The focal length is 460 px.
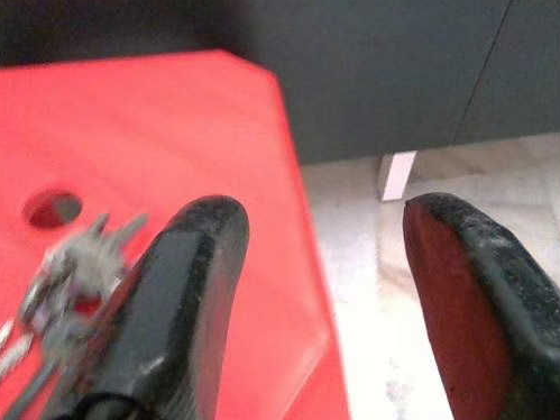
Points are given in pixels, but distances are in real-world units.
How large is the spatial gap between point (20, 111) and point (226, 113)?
122mm

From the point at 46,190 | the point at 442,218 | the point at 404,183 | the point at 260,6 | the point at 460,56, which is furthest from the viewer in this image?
the point at 404,183

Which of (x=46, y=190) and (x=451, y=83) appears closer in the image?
(x=46, y=190)

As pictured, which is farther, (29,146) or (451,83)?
(451,83)

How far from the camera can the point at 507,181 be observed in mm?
832

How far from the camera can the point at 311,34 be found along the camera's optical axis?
0.385 m

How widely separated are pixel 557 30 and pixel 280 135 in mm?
335

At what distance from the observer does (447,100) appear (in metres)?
0.473

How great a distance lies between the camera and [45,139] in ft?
0.851

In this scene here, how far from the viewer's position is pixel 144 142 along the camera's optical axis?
256mm

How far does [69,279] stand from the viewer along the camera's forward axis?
0.190m

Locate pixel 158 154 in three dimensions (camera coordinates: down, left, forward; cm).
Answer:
(-3.0, 6.5, 25.0)

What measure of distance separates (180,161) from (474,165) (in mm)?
747

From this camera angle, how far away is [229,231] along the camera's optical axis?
0.084 meters

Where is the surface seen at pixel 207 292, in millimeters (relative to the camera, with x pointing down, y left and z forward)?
(12, 10, 67)

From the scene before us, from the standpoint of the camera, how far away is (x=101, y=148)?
0.832 feet

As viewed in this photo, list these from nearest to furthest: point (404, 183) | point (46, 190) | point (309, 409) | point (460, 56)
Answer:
1. point (309, 409)
2. point (46, 190)
3. point (460, 56)
4. point (404, 183)

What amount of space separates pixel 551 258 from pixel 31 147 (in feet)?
2.497

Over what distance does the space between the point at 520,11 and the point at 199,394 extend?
45.2cm

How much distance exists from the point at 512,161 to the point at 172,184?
810 millimetres

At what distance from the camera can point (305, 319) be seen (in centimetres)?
18.6

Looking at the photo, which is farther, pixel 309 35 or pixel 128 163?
pixel 309 35

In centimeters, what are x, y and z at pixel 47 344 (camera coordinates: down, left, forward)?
(4.8, 8.4, 17.1)
